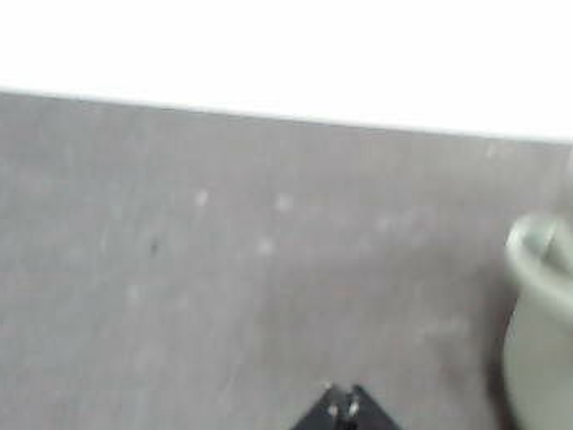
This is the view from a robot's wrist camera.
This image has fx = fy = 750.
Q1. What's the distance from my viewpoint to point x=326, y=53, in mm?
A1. 752 mm

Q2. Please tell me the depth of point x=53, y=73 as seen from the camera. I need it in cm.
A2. 74.6 cm

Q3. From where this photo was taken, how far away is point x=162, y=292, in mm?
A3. 473 mm

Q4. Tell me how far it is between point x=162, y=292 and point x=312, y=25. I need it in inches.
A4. 14.4 in

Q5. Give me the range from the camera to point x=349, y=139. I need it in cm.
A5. 74.1 cm

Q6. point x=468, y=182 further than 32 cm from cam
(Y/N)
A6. Y

